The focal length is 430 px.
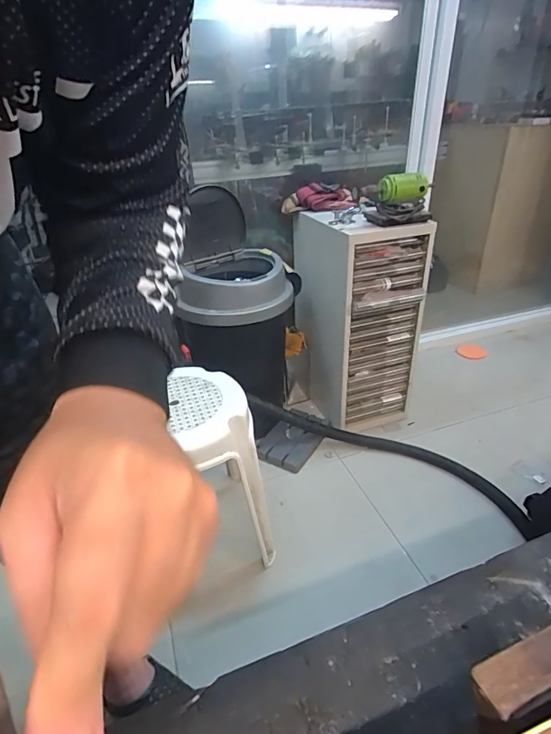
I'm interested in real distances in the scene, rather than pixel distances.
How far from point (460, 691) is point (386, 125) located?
6.725ft

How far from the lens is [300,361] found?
162.7 centimetres

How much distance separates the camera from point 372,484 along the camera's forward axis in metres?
1.337

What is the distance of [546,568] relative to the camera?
0.251 m

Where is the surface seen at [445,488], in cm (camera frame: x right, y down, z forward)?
(52.6, 37.6, 131.6)

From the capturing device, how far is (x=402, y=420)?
159.7 cm

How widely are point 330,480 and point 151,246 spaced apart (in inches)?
46.59

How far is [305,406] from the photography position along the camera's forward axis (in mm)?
1694

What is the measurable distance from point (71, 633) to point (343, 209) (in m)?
1.410

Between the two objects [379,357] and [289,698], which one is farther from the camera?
[379,357]

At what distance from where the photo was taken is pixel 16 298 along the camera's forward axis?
1.552 feet

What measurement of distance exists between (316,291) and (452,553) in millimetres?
869

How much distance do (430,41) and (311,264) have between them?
30.72 inches

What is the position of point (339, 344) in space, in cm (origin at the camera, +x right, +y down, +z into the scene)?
(20.5, -7.3, 135.9)

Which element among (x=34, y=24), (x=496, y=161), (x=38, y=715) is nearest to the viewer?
(x=38, y=715)

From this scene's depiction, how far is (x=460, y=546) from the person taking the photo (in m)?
1.124

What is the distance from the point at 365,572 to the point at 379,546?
0.080 metres

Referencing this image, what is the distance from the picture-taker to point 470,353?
78.19 inches

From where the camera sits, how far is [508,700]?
146 mm

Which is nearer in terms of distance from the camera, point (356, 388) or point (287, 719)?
point (287, 719)

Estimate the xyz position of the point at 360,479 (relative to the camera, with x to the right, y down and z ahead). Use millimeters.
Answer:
(268, 356, 1343)

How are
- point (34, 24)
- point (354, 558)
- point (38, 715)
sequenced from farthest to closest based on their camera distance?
point (354, 558), point (34, 24), point (38, 715)
